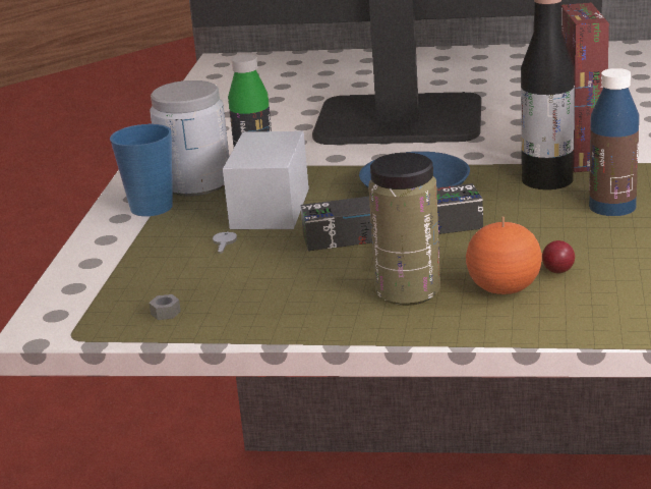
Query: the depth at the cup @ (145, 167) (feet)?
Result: 4.6
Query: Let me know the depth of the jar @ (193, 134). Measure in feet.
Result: 4.8
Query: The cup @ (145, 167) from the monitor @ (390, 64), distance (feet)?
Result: 1.2
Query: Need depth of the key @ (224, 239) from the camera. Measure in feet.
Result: 4.5
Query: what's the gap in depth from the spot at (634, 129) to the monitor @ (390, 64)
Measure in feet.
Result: 1.0
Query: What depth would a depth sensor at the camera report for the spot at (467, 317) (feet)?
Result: 3.9
